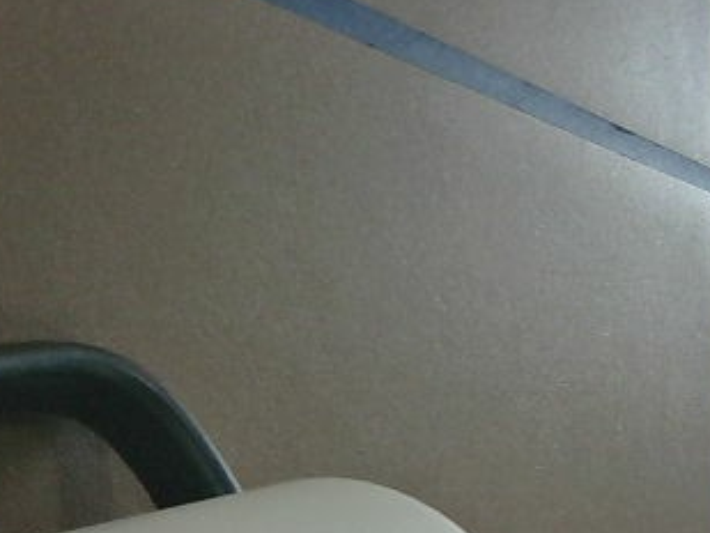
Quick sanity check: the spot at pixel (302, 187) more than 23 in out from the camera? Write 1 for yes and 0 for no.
0
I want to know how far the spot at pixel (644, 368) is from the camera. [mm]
Approximately 377 mm
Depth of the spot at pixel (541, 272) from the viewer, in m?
Approximately 0.33 m
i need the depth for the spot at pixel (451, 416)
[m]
Approximately 0.29 m
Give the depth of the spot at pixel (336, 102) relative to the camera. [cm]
Approximately 26 cm
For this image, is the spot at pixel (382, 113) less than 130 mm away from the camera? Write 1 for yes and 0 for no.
0
